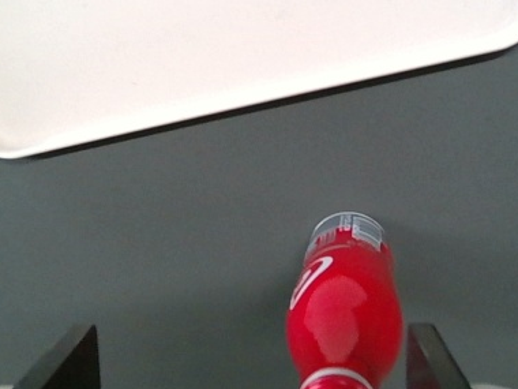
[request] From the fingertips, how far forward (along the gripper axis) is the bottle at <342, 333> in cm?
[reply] Approximately 4.3 centimeters
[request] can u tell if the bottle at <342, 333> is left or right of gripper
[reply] Right
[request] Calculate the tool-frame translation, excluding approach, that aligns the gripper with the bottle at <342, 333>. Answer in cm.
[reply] Right by 3.3 centimeters, then down by 2.1 centimeters
